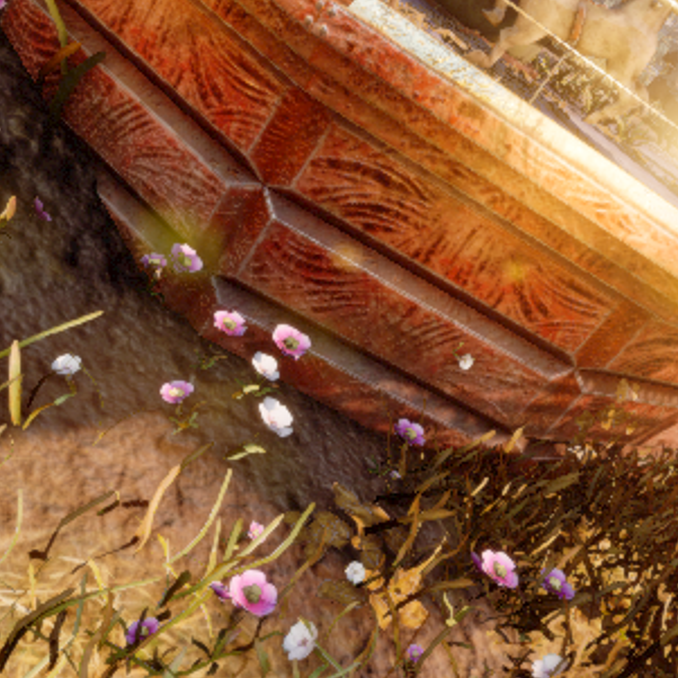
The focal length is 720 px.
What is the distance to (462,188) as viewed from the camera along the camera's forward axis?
298 centimetres

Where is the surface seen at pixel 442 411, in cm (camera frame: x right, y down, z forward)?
(57, 37, 383)

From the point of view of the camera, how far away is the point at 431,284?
3487 mm

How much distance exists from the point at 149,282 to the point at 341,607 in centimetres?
179

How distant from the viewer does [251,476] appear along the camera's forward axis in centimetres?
316

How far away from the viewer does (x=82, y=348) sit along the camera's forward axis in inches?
127

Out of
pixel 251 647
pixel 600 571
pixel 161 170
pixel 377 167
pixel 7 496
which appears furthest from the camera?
pixel 600 571

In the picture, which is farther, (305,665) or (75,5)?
(75,5)

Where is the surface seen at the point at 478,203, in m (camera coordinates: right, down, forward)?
(0.65, -0.63, 3.20)

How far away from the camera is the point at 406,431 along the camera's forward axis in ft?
11.3

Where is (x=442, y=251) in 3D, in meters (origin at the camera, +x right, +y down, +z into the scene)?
(0.50, -0.42, 3.31)

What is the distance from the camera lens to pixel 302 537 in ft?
9.78

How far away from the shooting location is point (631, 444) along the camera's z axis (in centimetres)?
446

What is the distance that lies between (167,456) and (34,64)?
2.17 metres

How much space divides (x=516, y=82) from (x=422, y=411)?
7.87 feet

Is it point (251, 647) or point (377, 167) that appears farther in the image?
point (377, 167)

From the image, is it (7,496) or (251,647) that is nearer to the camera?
(251,647)

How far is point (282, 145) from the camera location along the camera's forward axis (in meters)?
3.20

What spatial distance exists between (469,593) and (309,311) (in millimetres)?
1487

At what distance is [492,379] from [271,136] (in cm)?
162

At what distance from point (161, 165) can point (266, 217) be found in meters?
0.60

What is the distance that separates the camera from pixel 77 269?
11.4 ft

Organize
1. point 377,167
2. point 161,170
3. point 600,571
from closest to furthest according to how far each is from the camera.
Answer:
point 377,167, point 161,170, point 600,571
